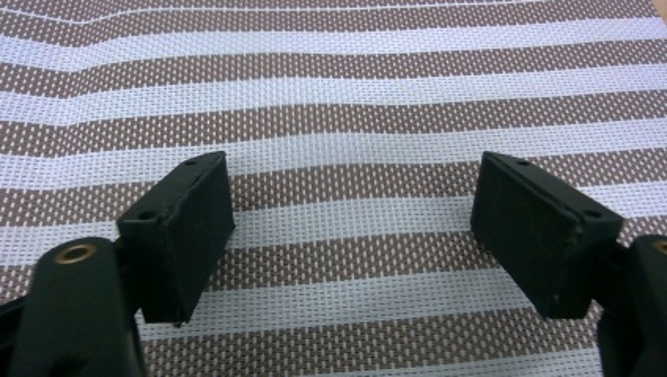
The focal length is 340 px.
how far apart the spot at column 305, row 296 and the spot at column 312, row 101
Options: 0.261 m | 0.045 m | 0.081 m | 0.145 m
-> 0.081 m
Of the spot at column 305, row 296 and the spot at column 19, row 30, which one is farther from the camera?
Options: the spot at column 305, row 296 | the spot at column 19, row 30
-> the spot at column 19, row 30
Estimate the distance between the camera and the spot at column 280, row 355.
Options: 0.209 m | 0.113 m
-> 0.113 m
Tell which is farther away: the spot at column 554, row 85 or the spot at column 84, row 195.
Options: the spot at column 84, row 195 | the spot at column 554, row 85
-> the spot at column 554, row 85
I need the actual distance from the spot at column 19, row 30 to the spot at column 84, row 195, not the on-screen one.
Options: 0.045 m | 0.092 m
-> 0.092 m
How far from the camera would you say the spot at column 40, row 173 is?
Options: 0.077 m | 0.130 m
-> 0.130 m
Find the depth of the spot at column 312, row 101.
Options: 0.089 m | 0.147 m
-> 0.147 m
